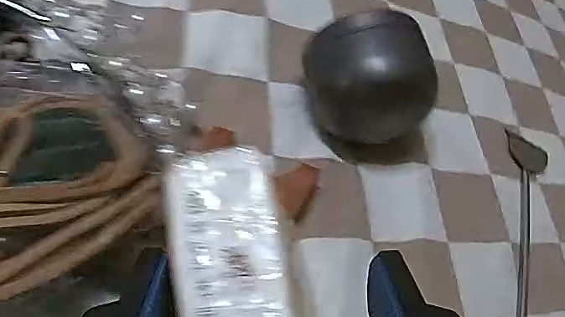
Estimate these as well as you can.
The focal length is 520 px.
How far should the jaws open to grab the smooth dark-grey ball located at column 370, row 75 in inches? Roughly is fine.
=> 2 inches
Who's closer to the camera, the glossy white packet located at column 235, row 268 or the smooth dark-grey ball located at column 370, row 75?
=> The glossy white packet
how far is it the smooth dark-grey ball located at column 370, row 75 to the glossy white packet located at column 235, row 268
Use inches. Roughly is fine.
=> 4 inches
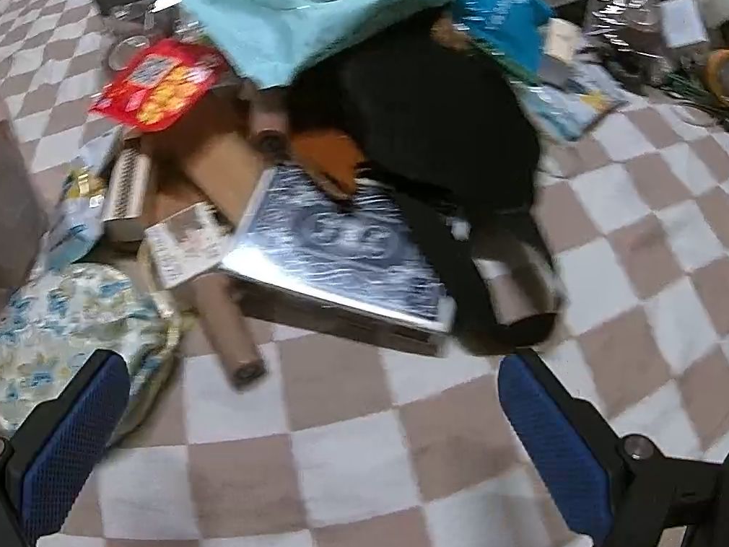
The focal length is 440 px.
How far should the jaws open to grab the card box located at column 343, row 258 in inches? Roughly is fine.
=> 3 inches
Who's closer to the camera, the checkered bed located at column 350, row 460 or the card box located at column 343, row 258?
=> The checkered bed
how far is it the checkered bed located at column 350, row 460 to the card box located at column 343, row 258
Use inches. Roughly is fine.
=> 3 inches
